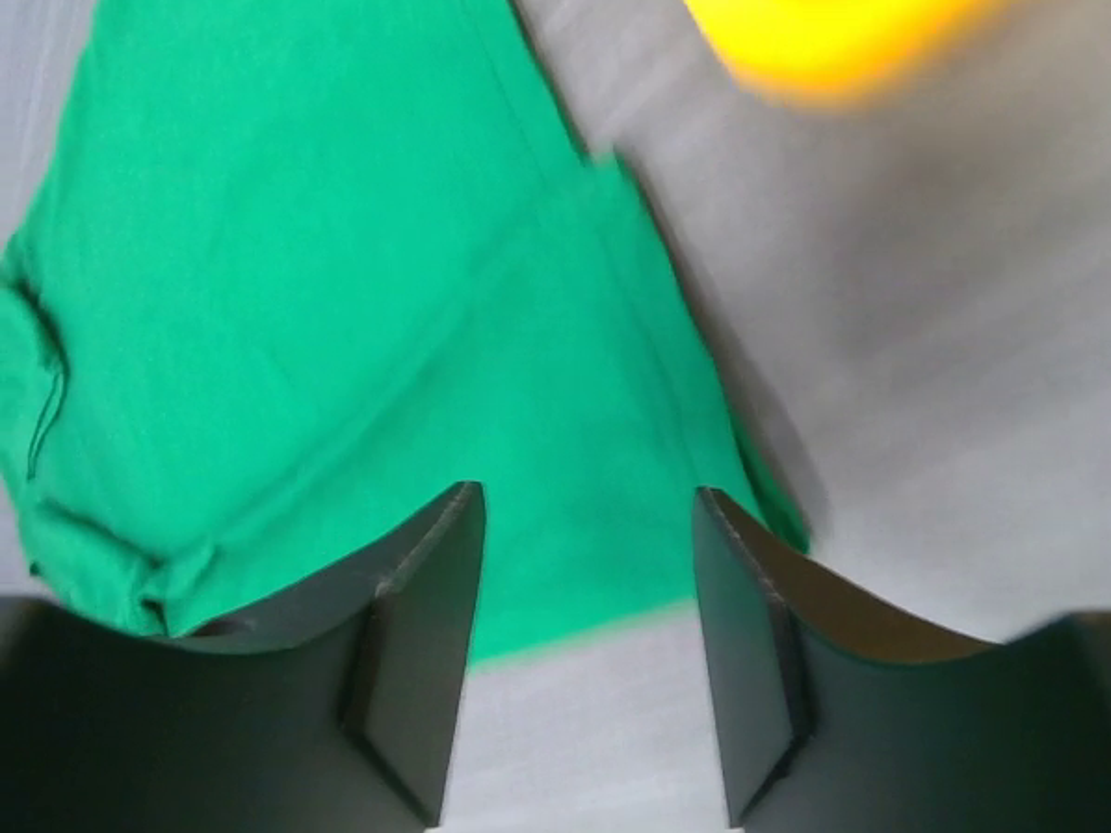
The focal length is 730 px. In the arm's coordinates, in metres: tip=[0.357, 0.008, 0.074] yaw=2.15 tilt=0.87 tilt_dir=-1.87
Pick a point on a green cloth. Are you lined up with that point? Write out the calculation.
Green cloth: pixel (324, 276)
Going straight down, the gripper lands at: (716, 446)
Gap right in the picture ≈ -0.162 m
Gap up in the picture ≈ 0.038 m
Picture right, in the arm's axes = (cos(yaw), sin(yaw)) = (cos(2.15), sin(2.15)) = (-0.547, 0.837)
Picture up, in the arm's axes = (-sin(yaw), cos(yaw)) = (-0.837, -0.547)
Move = gap right × picture right + gap up × picture up = -0.162 × (-0.547, 0.837) + 0.038 × (-0.837, -0.547) = (0.057, -0.156) m
New position = tip + move = (0.357, 0.008) + (0.057, -0.156) = (0.414, -0.148) m
Length of the move = √(0.057² + (-0.156)²) = 0.166 m
Lined up (within 0.02 m)? 0.166 ≥ 0.02, so no
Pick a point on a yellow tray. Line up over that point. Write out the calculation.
Yellow tray: pixel (820, 38)
Going straight down, the gripper lands at: (716, 446)
Gap right in the picture ≈ 0.045 m
Gap up in the picture ≈ 0.080 m
Picture right, in the arm's axes = (cos(yaw), sin(yaw)) = (cos(2.15), sin(2.15)) = (-0.547, 0.837)
Picture up, in the arm's axes = (-sin(yaw), cos(yaw)) = (-0.837, -0.547)
Move = gap right × picture right + gap up × picture up = 0.045 × (-0.547, 0.837) + 0.080 × (-0.837, -0.547) = (-0.092, -0.006) m
New position = tip + move = (0.357, 0.008) + (-0.092, -0.006) = (0.265, 0.002) m
Length of the move = √((-0.092)² + (-0.006)²) = 0.092 m
Lined up to begin with (within 0.02 m)? 0.092 ≥ 0.02, so no
